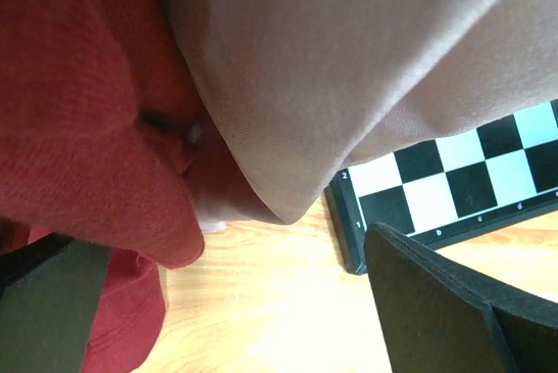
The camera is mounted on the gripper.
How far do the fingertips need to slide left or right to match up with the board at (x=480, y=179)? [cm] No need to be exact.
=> 16 to the right
